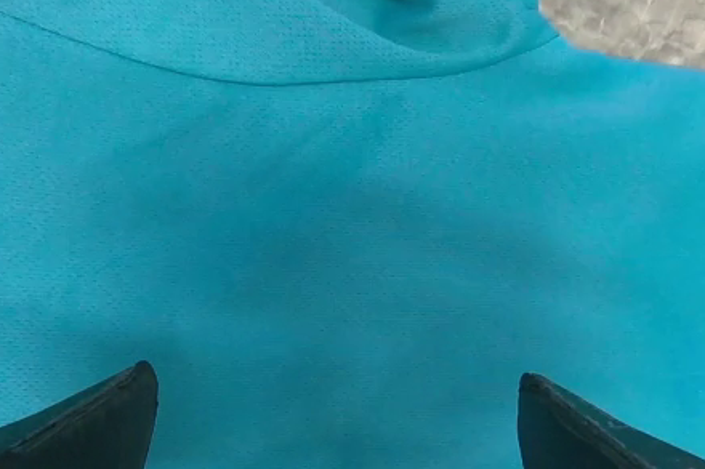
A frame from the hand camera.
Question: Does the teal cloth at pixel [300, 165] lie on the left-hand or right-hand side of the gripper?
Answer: Going by the photo, left.

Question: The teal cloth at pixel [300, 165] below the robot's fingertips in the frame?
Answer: No.

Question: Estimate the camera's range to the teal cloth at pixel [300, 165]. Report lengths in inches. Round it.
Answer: Its depth is about 7 inches.

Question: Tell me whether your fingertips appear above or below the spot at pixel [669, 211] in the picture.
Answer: In the picture, the fingertips are below the spot at pixel [669, 211].

